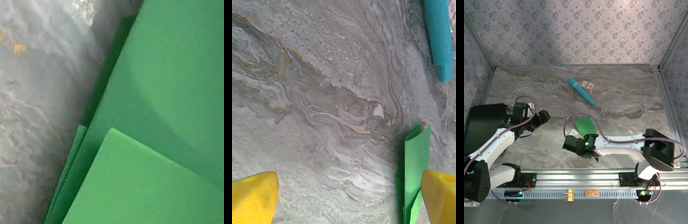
the paper at column 175, row 151 camera distance (centimeters):
15
the point at column 31, row 172 camera range (centimeters):
14
viewer distance to the point at column 145, row 175 (centimeters):
15
the point at column 72, row 175 depth estimate (centimeters):
14
camera depth of the point at column 102, row 16 (centimeters):
16
the point at column 45, row 170 depth value (centimeters):
15
camera-to-point at column 196, row 16 distance (centimeters):
16
the point at column 184, row 159 distance from lens (centimeters):
16
